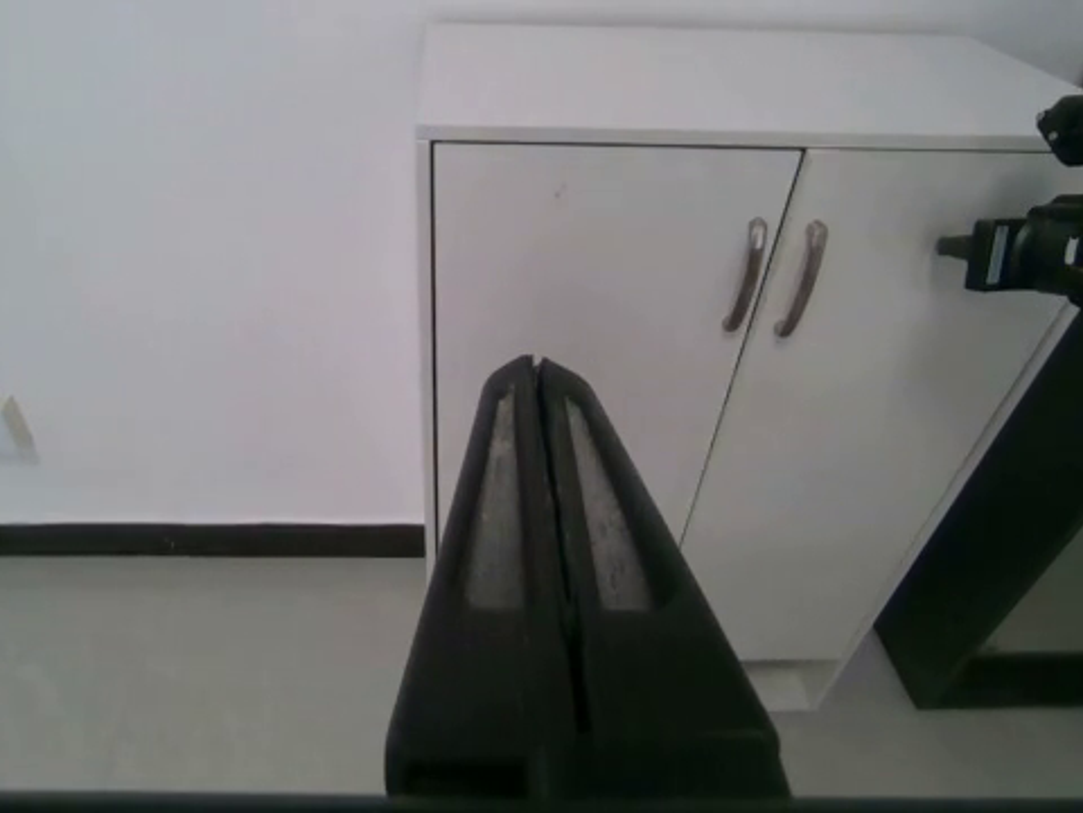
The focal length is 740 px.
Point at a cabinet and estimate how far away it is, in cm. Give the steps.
Pixel: (614, 339)
Edges: (424, 361), (1028, 376)
Apparent size = √((1028 - 424)² + (376 - 361)²) = 604 px
Real size ≈ 44.7 cm
Depth = focal length · real size / apparent size = 740 · 44.7 / 604 = 54.8 cm
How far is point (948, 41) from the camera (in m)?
0.60
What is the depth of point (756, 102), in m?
0.46
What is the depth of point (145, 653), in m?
0.91
